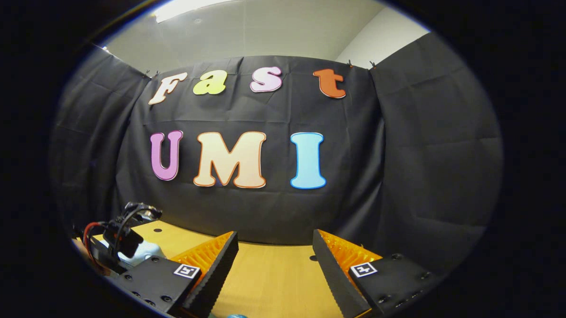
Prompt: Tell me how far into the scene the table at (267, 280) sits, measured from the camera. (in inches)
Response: 15.1 inches

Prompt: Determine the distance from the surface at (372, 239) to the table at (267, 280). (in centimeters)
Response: 66.3 centimeters

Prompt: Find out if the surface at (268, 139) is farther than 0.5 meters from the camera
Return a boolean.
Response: True

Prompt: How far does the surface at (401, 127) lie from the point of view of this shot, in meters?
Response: 0.594 meters

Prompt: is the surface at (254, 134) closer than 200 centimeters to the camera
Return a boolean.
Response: True

